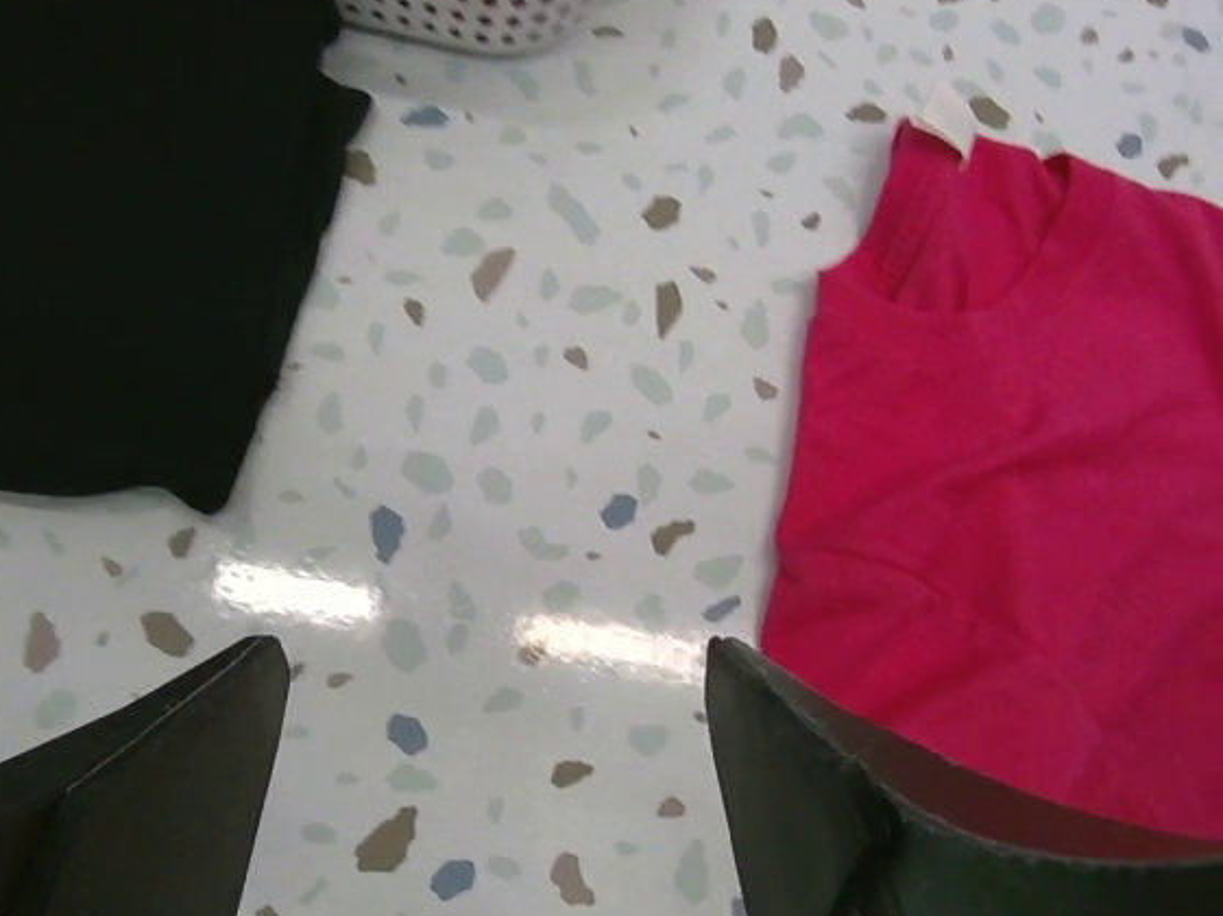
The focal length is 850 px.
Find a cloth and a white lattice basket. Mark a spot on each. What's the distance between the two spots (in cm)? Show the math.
Cloth: pixel (86, 175), depth ≈ 31.8 cm
White lattice basket: pixel (485, 18), depth ≈ 34.8 cm
Offset in the image plane ≈ 16.7 cm
Depth offset = 34.8 − 31.8 = 3.0 cm
Straight-line distance = √(offset in the image plane² + depth offset²) = √(16.7² + 3.0²) = 17.0 cm
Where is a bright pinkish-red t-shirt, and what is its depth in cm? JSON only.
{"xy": [997, 585], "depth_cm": 32.6}
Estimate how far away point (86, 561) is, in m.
0.303
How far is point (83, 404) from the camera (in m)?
0.298
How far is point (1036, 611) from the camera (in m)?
0.325
